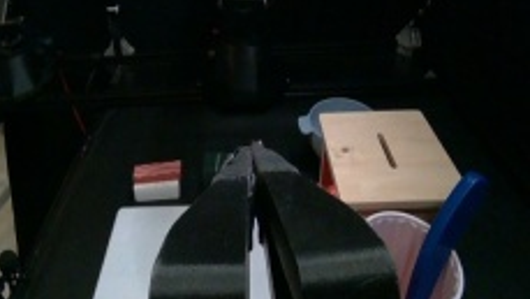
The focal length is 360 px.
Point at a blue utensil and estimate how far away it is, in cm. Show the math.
Position in the image: (461, 205)
Edges: (429, 233), (454, 247)
Size in the image = √((454 - 429)² + (247 - 233)²) = 29 px
Real size ≈ 2.8 cm
Distance from the camera = focal length · real size / size in the image = 360 · 2.8 / 29 = 34.8 cm
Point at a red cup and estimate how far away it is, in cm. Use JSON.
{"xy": [403, 235], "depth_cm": 39.5}
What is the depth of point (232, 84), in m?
0.74
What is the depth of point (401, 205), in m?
0.41
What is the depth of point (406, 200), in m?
0.41
